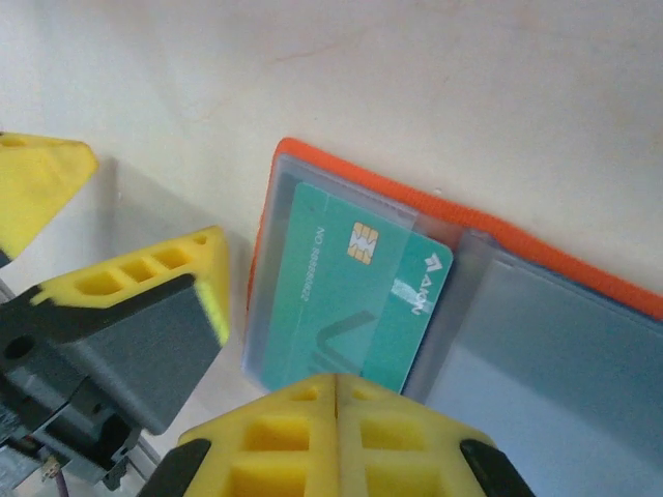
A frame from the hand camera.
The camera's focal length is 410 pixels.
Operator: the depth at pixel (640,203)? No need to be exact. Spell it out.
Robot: nine centimetres
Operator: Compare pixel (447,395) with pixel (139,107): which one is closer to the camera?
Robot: pixel (447,395)
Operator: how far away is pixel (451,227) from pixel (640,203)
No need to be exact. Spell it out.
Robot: four centimetres
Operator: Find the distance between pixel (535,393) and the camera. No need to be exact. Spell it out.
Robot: eleven centimetres
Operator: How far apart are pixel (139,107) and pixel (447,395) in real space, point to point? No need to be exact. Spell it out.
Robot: eighteen centimetres
